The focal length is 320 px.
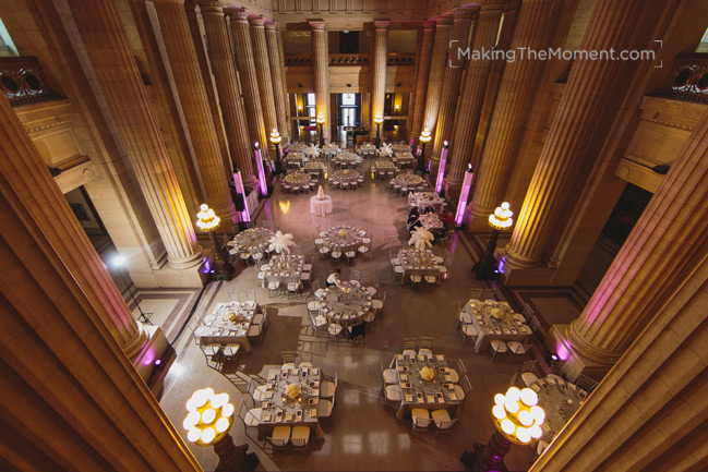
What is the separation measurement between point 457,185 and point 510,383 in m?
10.3

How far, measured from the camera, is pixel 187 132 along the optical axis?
11.2 metres

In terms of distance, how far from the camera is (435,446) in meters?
6.55

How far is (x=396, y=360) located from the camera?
7.44 meters

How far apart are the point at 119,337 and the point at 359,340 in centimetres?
566

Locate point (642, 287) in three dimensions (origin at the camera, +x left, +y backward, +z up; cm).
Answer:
(-543, -601, -97)

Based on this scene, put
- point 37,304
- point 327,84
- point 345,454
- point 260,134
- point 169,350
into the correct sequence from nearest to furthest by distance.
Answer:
point 37,304 → point 345,454 → point 169,350 → point 260,134 → point 327,84

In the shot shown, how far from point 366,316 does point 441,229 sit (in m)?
5.68

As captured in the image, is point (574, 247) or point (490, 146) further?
point (490, 146)

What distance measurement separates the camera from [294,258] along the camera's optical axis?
10.8 m

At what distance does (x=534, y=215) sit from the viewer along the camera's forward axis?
9320 millimetres

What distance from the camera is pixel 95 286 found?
21.3 feet

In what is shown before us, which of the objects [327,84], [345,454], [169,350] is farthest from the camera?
[327,84]

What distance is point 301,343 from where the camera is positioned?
870 cm

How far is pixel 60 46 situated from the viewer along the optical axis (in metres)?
6.91

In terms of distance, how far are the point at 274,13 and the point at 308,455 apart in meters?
22.9

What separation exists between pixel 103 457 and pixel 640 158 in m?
10.6

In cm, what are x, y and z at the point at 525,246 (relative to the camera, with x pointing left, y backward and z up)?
(-534, -993, -34)

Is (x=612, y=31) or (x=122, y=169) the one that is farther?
(x=122, y=169)

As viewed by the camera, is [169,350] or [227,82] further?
[227,82]

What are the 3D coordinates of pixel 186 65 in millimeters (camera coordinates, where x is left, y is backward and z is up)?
(5395, -10227, 5465)

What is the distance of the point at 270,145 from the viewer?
816 inches

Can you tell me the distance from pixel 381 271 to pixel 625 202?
441 inches
